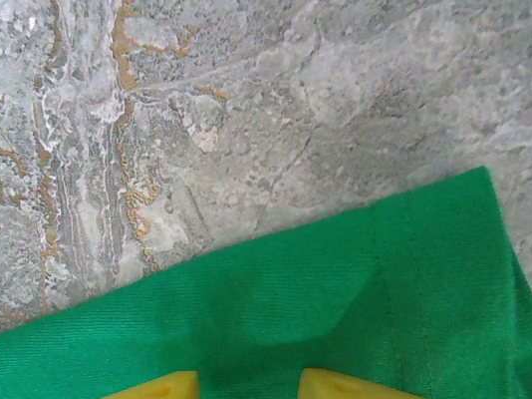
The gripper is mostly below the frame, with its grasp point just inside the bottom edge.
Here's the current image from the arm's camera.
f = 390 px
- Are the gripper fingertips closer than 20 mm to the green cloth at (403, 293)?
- No.
